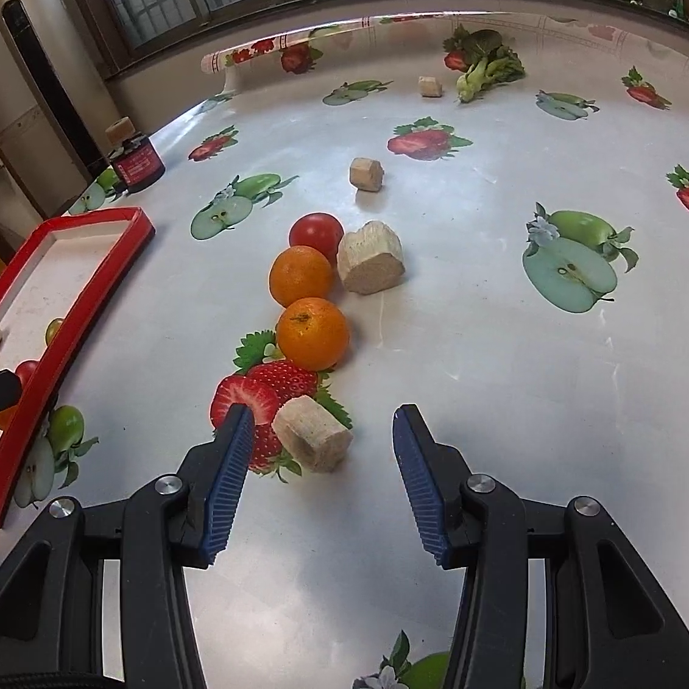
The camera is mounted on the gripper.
Operator: Could you tell me how long the small tan block is in the real world? No need to be exact. Don't use digits.
Robot: Three centimetres
Operator: The vegetable is how far from the camera? No need to be exact. Don't use digits.
Robot: Thirty-five centimetres
Operator: what is distance between the small tan block at pixel (312, 434) and the vegetable at pixel (485, 62)
No need to be exact. Don't use digits.
Robot: Forty-six centimetres
Operator: So which is further, the small tan block or the tomato?
Robot: The tomato
